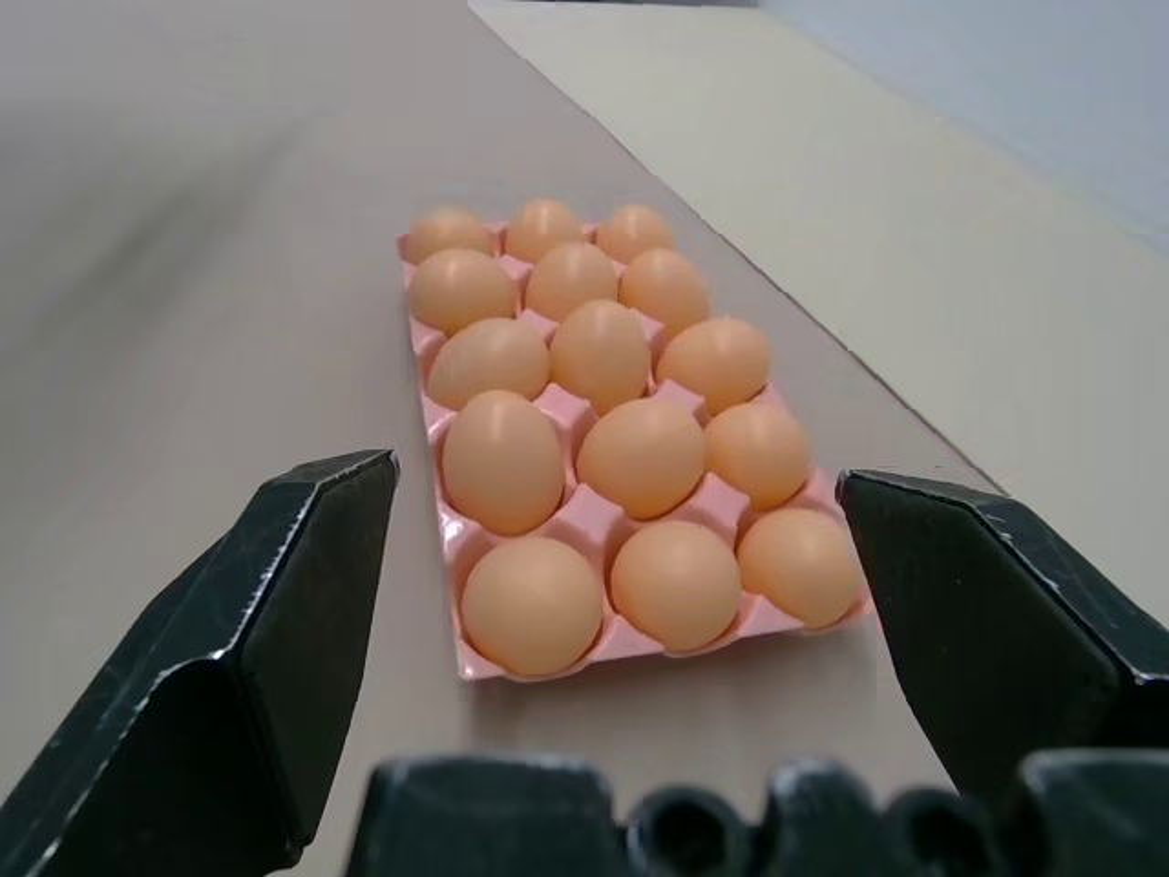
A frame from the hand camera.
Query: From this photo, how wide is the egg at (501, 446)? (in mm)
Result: 43
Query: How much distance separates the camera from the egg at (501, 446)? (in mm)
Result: 227
